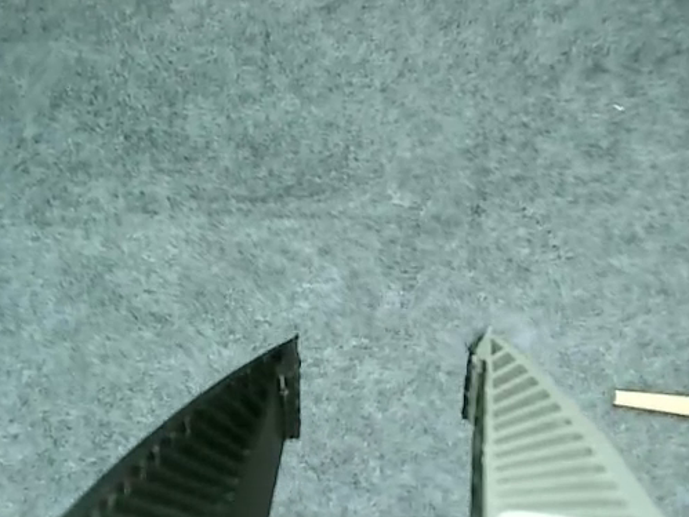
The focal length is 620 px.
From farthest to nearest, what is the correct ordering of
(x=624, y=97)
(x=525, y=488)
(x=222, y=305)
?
(x=222, y=305) → (x=624, y=97) → (x=525, y=488)

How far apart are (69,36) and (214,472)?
6.08 inches

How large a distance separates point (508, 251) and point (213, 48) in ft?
0.357

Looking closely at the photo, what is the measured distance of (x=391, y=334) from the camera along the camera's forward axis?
203 mm

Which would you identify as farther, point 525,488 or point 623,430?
point 623,430

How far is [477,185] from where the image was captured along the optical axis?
18.9cm

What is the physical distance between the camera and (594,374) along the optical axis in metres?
0.199

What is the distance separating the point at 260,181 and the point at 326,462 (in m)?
0.099

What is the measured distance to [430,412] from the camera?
0.207 meters

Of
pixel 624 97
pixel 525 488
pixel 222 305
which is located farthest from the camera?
pixel 222 305

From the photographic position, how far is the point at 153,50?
0.624 ft

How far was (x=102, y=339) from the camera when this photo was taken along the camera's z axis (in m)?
0.215

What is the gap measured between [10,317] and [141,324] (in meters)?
0.047

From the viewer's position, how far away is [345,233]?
7.76 inches

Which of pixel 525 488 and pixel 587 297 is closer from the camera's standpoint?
pixel 525 488

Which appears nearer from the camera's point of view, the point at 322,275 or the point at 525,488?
the point at 525,488

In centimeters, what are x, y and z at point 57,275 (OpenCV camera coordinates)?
(-9.7, 0.6, 21.1)

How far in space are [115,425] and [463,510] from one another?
0.125 metres

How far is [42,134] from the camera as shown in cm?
20.0

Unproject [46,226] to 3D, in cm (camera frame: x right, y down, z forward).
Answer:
(-9.9, -1.1, 20.7)

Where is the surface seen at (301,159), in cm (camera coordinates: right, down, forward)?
(-1.3, -3.1, 19.3)

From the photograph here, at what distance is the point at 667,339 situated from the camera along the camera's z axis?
19.5 cm

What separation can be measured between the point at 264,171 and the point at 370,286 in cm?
4.9
